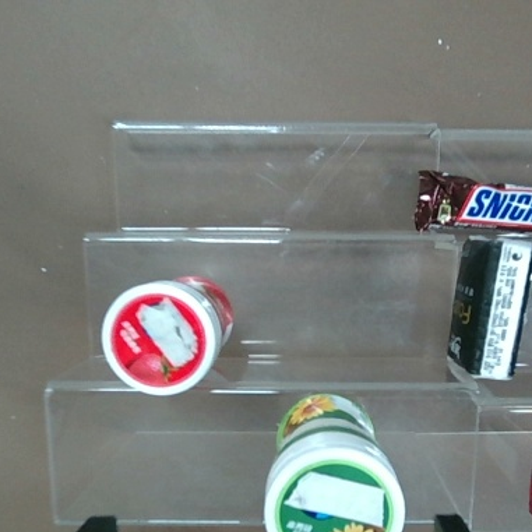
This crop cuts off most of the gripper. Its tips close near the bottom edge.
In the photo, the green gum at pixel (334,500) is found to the right of the gripper.
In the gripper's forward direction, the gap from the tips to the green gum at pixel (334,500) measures 49 millimeters.
